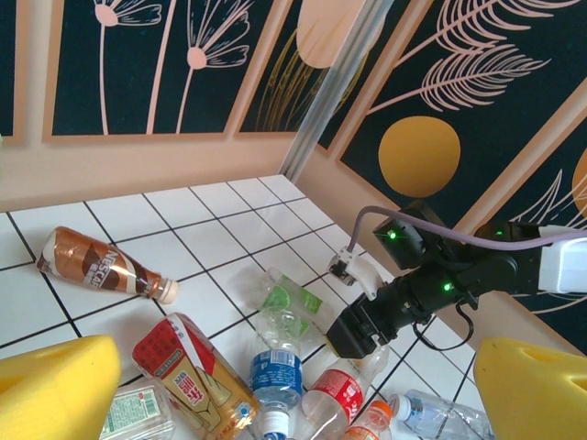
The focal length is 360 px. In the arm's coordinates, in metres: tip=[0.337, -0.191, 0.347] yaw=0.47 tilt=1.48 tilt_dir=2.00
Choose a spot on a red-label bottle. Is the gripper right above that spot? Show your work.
Red-label bottle: pixel (337, 392)
Going straight down, the gripper lands: below the picture
Error right in the picture ≈ 0.182 m
Error up in the picture ≈ 0.192 m
Picture right, in the arm's axes = (cos(yaw), sin(yaw)) = (cos(0.47), sin(0.47)) = (0.892, 0.453)
Picture up, in the arm's axes = (-sin(yaw), cos(yaw)) = (-0.453, 0.892)
Move = error right · picture right + error up · picture up = 0.182 · (0.892, 0.453) + 0.192 · (-0.453, 0.892) = (0.075, 0.254) m
New position = tip + move = (0.337, -0.191) + (0.075, 0.254) = (0.412, 0.063) m
Distance to move = √(0.075² + 0.254²) = 0.265 m
Lined up (within 0.02 m)? 0.265 ≥ 0.02, so no
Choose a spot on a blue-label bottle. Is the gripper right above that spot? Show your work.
Blue-label bottle: pixel (273, 371)
Going straight down, the gripper lands: below the picture
Error right in the picture ≈ 0.099 m
Error up in the picture ≈ 0.197 m
Picture right, in the arm's axes = (cos(yaw), sin(yaw)) = (cos(0.47), sin(0.47)) = (0.892, 0.453)
Picture up, in the arm's axes = (-sin(yaw), cos(yaw)) = (-0.453, 0.892)
Move = error right · picture right + error up · picture up = 0.099 · (0.892, 0.453) + 0.197 · (-0.453, 0.892) = (-0.001, 0.221) m
New position = tip + move = (0.337, -0.191) + (-0.001, 0.221) = (0.336, 0.030) m
Distance to move = √((-0.001)² + 0.221²) = 0.221 m
Lined up (within 0.02 m)? 0.221 ≥ 0.02, so no
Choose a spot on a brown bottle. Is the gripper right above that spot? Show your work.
Brown bottle: pixel (96, 264)
Going straight down, the gripper lands: below the picture
Error right in the picture ≈ -0.132 m
Error up in the picture ≈ 0.271 m
Picture right, in the arm's axes = (cos(yaw), sin(yaw)) = (cos(0.47), sin(0.47)) = (0.892, 0.453)
Picture up, in the arm's axes = (-sin(yaw), cos(yaw)) = (-0.453, 0.892)
Move = error right · picture right + error up · picture up = -0.132 · (0.892, 0.453) + 0.271 · (-0.453, 0.892) = (-0.241, 0.182) m
New position = tip + move = (0.337, -0.191) + (-0.241, 0.182) = (0.096, -0.009) m
Distance to move = √((-0.241)² + 0.182²) = 0.302 m
Lined up (within 0.02 m)? 0.302 ≥ 0.02, so no
